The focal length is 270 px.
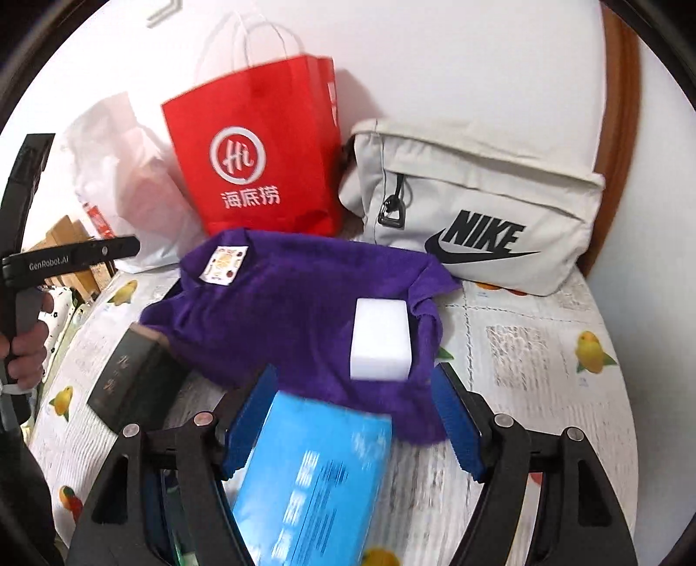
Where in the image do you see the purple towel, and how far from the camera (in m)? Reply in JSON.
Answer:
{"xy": [296, 314], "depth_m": 0.300}

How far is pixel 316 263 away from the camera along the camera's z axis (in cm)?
35.8

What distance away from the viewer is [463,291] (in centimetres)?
31.5

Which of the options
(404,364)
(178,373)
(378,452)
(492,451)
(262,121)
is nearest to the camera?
(492,451)

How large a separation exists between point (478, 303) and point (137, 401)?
0.388 meters

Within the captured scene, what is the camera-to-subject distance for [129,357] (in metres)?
0.198

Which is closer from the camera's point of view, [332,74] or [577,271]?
[332,74]

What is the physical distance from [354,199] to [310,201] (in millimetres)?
59

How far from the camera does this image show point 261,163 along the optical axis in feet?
0.987

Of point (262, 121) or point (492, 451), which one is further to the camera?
point (262, 121)

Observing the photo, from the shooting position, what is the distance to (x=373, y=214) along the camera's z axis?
12.64 inches

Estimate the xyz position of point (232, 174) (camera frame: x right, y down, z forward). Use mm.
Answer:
(-168, -168, 315)

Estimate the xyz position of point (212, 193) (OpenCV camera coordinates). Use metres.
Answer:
(-0.214, -0.155, 0.342)

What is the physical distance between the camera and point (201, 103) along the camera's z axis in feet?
0.776

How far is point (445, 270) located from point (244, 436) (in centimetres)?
27.5

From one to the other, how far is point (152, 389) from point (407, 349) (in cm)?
25.0

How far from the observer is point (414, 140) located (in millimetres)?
248

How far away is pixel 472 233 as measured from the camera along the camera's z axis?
27.2 cm
